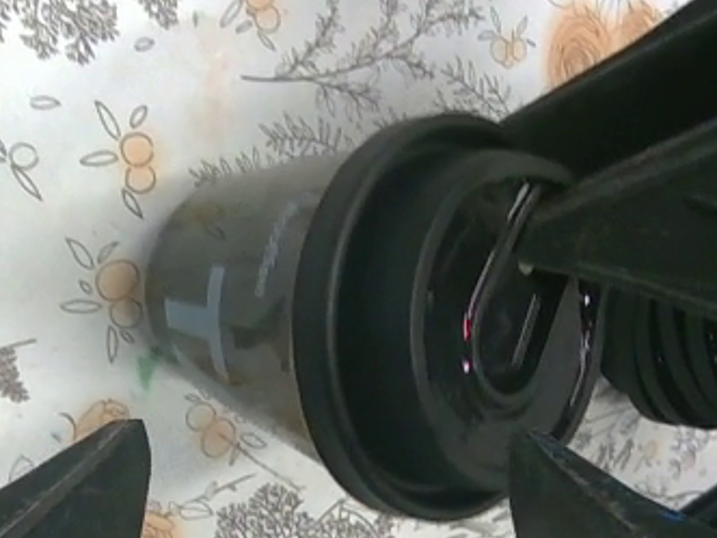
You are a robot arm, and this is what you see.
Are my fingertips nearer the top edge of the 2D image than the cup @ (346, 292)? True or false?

False.

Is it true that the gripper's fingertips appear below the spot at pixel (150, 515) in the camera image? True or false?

False.

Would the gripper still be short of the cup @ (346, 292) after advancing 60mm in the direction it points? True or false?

False.

